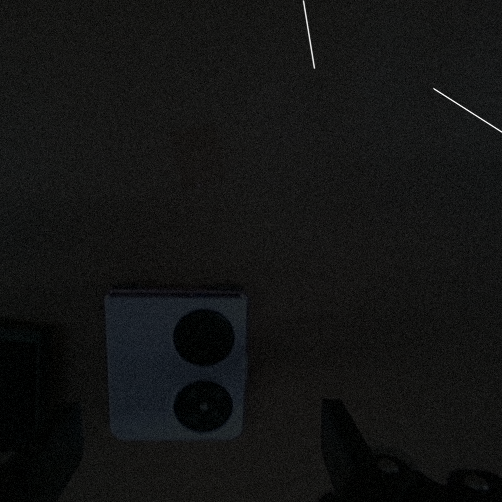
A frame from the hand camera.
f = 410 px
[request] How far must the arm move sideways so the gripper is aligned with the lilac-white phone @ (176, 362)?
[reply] Left 1.8 centimeters.
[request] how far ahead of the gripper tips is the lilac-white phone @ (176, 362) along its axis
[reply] 5.1 centimeters.
